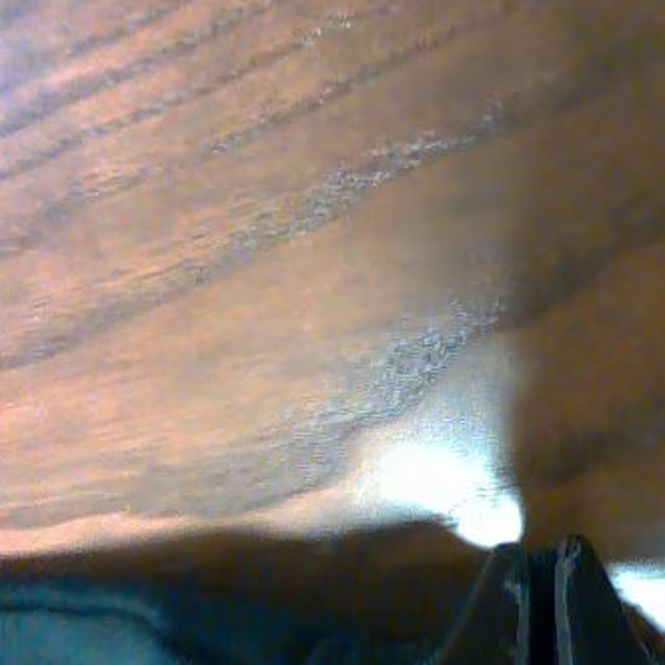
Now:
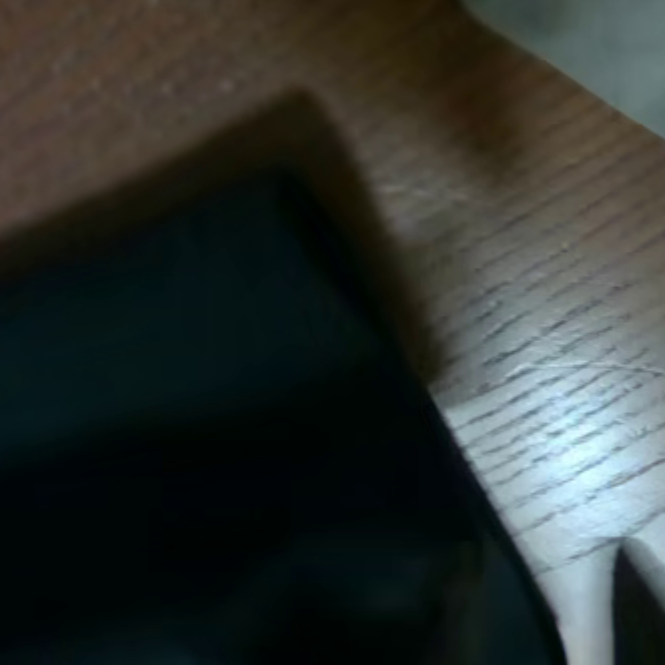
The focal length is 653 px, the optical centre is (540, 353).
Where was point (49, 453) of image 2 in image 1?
out of view
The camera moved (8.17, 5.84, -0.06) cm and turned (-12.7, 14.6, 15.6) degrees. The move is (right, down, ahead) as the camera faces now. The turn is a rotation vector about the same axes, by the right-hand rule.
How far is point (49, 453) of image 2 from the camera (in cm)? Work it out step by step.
Same point in image 1: out of view, so can't triangulate
Estimated depth ≈ 14.0 cm
